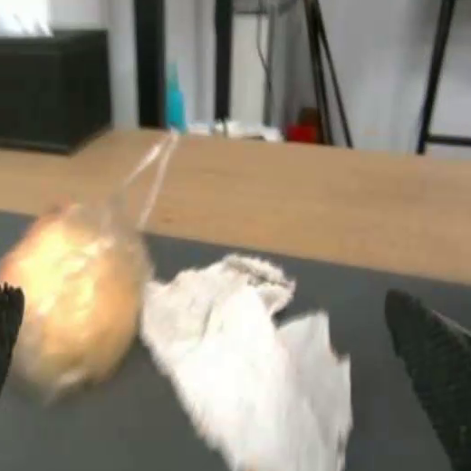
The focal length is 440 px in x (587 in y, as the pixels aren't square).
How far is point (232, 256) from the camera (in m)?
0.314
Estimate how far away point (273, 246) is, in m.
0.355
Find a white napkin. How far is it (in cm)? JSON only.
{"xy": [263, 389], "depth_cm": 21.6}
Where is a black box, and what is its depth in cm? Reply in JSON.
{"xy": [27, 92], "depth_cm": 50.1}
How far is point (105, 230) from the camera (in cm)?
24.0
